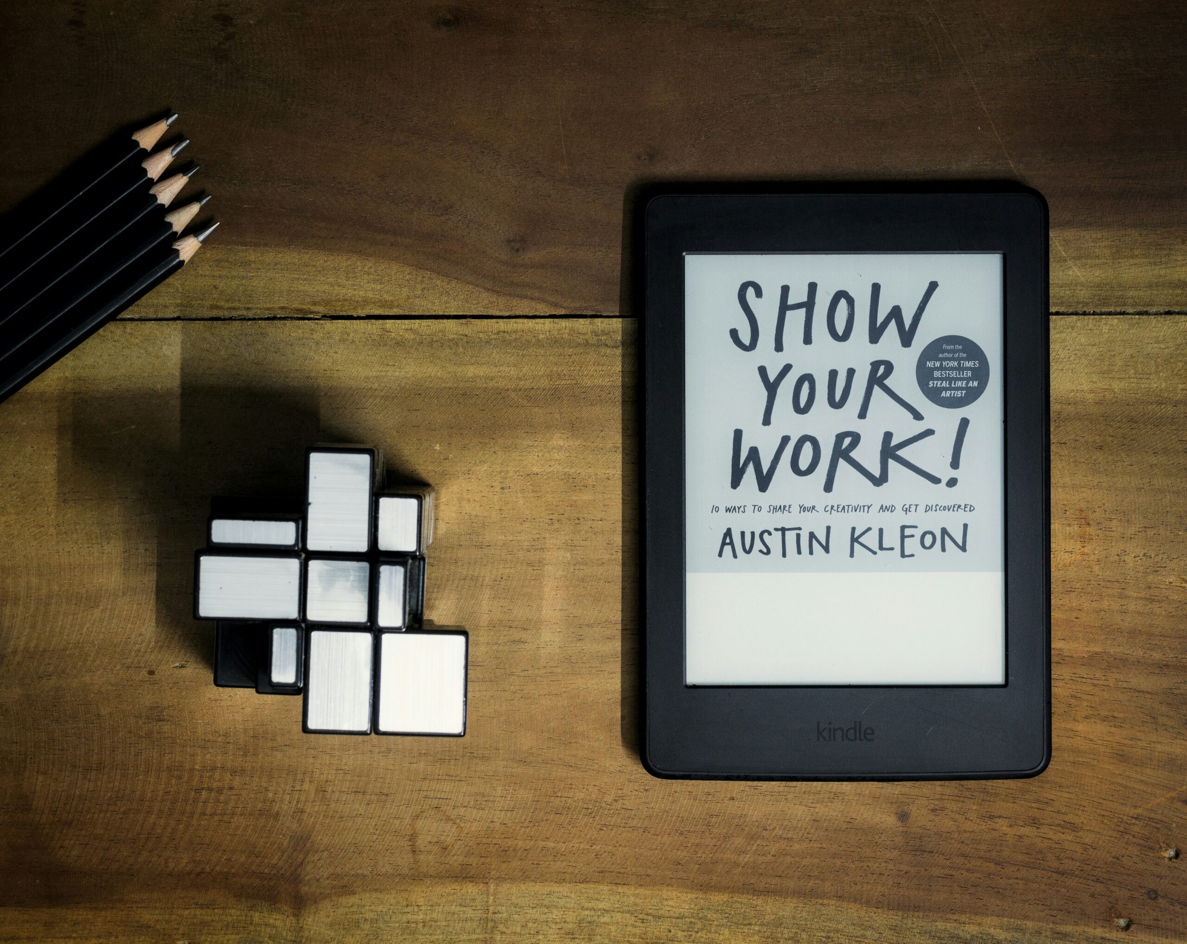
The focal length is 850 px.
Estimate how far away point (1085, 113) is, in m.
0.246
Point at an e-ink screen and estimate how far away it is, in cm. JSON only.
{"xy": [842, 470], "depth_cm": 24.4}
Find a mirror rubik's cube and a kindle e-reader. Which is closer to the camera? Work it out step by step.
Mirror rubik's cube: pixel (334, 603), depth ≈ 22.0 cm
Kindle e-reader: pixel (846, 482), depth ≈ 24.5 cm
Compare the depths: 22.0 < 24.5
Closer to the camera: mirror rubik's cube
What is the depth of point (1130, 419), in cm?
24.8
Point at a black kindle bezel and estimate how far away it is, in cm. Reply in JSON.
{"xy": [883, 711], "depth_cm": 24.5}
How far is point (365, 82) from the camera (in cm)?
24.5
